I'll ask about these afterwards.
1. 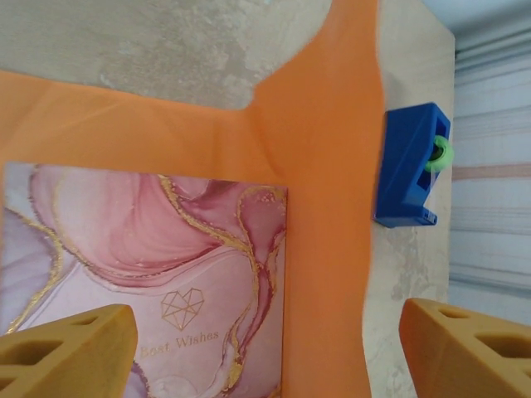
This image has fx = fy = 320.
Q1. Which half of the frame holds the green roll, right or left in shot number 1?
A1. Right

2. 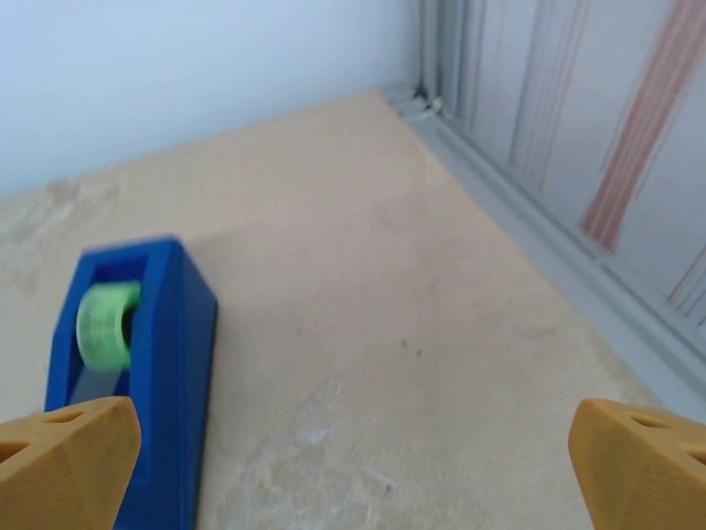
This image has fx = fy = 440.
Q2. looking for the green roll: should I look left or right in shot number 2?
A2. Left

